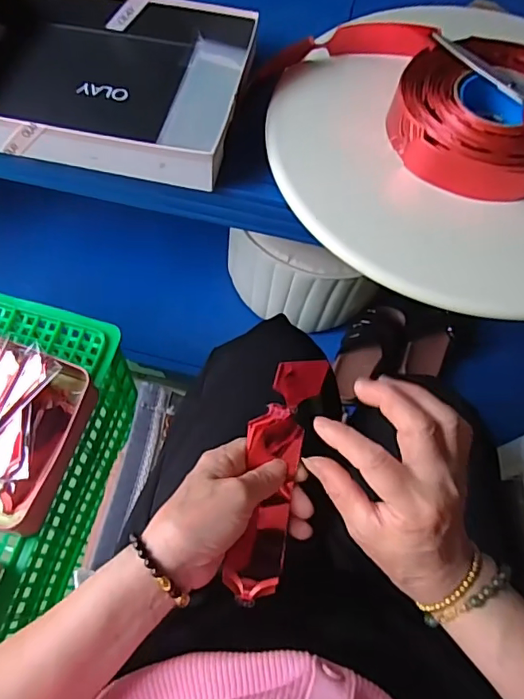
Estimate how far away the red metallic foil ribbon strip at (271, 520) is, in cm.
35.5
